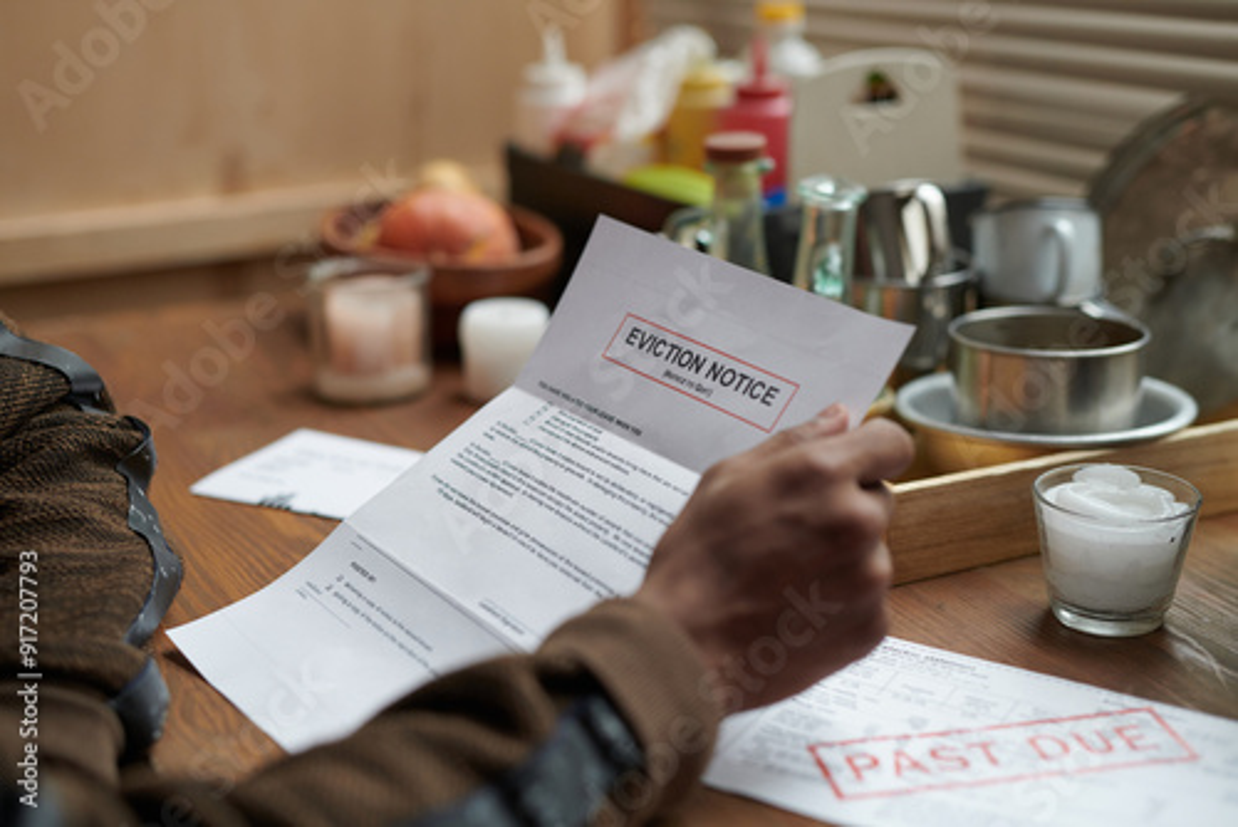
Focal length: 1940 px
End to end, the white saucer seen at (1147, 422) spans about 154 mm.
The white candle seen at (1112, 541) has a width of 70 mm.
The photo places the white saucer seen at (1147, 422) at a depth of 990 mm.
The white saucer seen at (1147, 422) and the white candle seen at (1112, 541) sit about 163 mm from each other.
